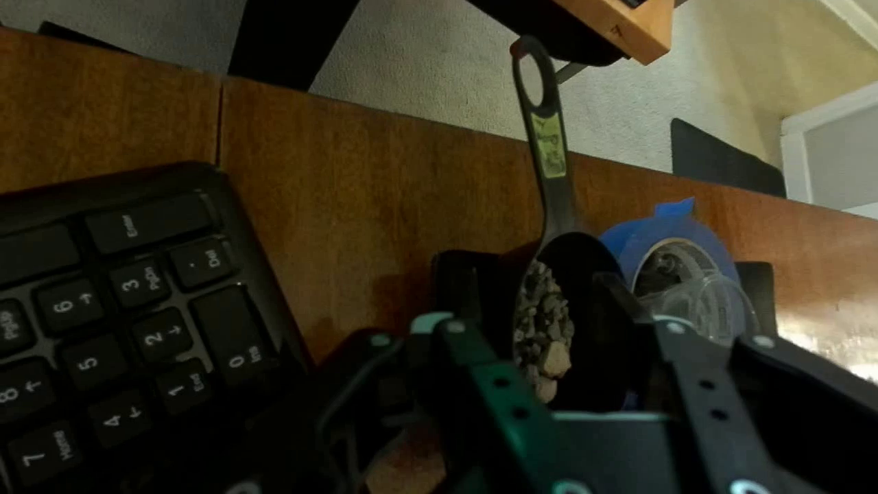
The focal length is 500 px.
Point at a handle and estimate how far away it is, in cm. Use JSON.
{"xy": [544, 121], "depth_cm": 20.5}
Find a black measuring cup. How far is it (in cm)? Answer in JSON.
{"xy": [577, 258], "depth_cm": 22.3}
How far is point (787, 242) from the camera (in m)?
0.425
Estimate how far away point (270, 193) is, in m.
0.215
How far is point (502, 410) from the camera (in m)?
0.088
